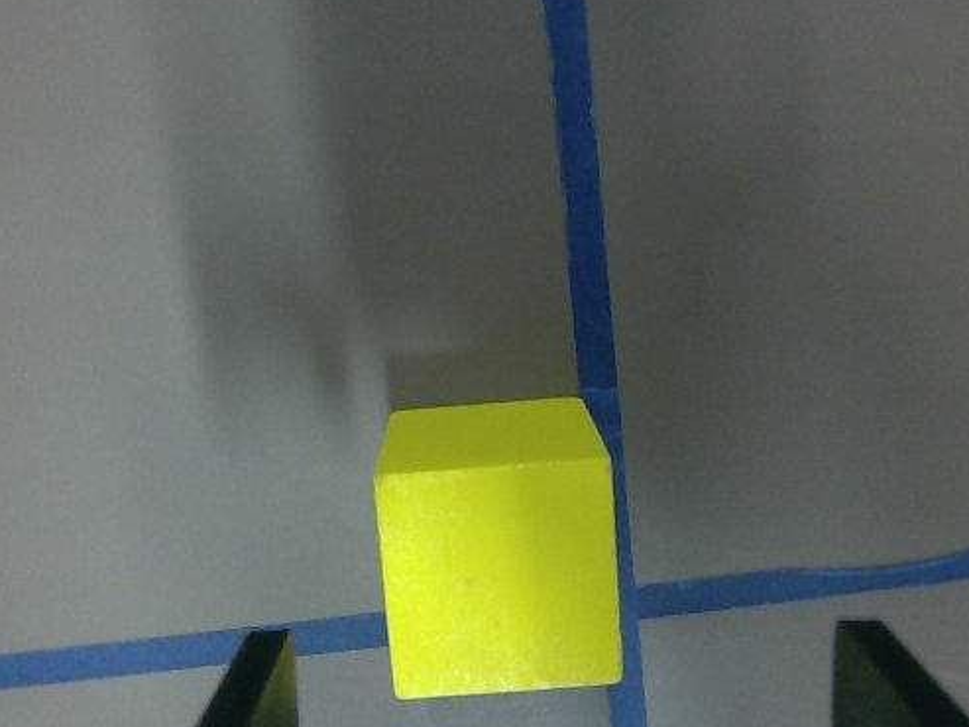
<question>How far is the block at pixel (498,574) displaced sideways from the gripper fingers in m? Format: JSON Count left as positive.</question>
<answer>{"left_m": 0.011}</answer>
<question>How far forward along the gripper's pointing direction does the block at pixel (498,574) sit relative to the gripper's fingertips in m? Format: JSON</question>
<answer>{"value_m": 0.032}</answer>
